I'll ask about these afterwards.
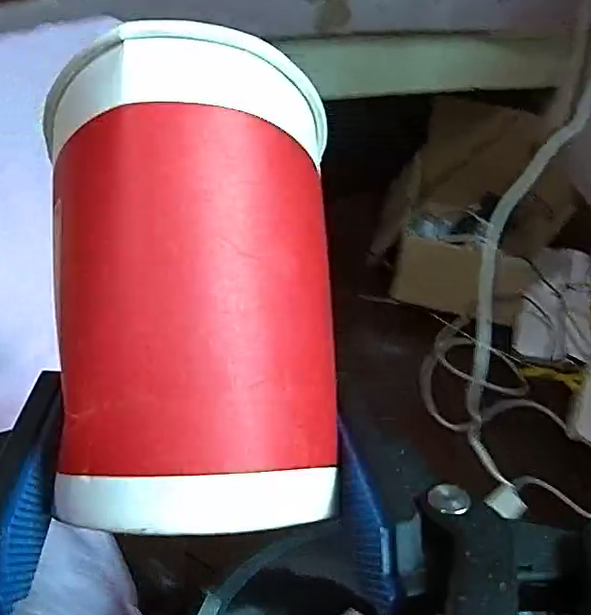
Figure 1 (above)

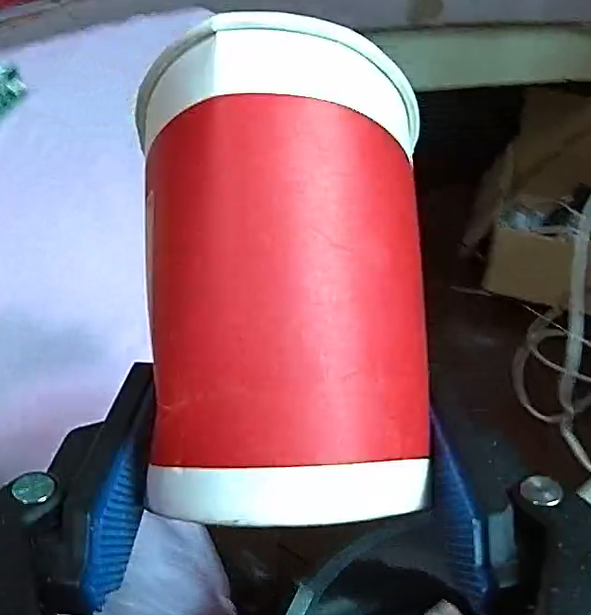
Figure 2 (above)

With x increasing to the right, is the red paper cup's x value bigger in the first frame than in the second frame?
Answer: no
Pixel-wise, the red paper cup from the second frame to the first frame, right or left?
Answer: left
